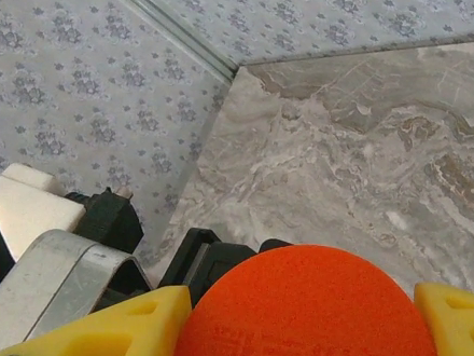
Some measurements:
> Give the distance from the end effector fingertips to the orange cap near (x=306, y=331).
~18 mm
